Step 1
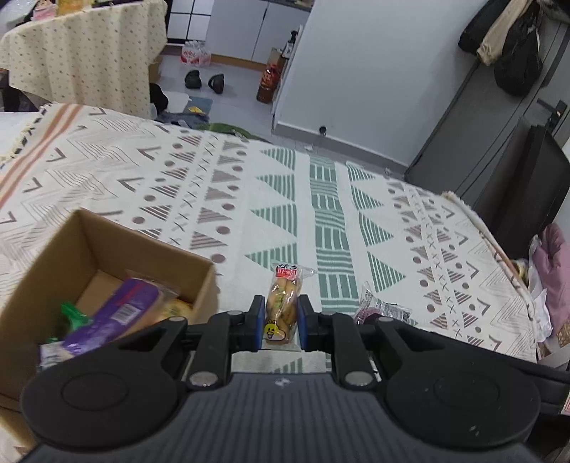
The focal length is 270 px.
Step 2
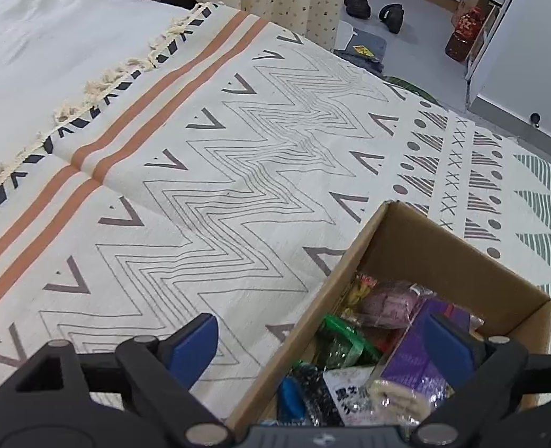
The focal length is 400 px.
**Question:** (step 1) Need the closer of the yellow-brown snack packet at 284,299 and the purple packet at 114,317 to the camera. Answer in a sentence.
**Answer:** Between the yellow-brown snack packet at 284,299 and the purple packet at 114,317, the lens is nearest to the yellow-brown snack packet.

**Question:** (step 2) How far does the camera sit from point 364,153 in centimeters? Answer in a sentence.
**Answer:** The distance between the lens and point 364,153 is 46.3 cm.

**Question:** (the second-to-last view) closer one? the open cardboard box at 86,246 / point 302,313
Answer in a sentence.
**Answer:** Weighing the open cardboard box at 86,246 against point 302,313 for camera distance, the nearer is point 302,313.

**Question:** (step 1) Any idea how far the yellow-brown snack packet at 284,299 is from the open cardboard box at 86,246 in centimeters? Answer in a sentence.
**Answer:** Between the yellow-brown snack packet at 284,299 and the open cardboard box at 86,246, the distance is 21.6 cm.

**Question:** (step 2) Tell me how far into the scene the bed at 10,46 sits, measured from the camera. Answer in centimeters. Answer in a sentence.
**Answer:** The bed at 10,46 sits 49.5 cm from the camera.

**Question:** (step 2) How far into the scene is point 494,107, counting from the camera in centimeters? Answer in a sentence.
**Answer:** The photo places point 494,107 at a depth of 134.5 cm.

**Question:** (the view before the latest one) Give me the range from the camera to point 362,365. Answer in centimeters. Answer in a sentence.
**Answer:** Along the camera's viewing axis, point 362,365 is 6.5 cm out.

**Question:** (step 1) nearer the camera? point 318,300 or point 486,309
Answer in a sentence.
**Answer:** Of point 318,300 and point 486,309, the one in front from the camera's view is point 318,300.

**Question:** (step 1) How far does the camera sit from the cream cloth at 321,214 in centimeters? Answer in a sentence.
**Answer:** The camera's distance to the cream cloth at 321,214 comes out to 42.5 cm.

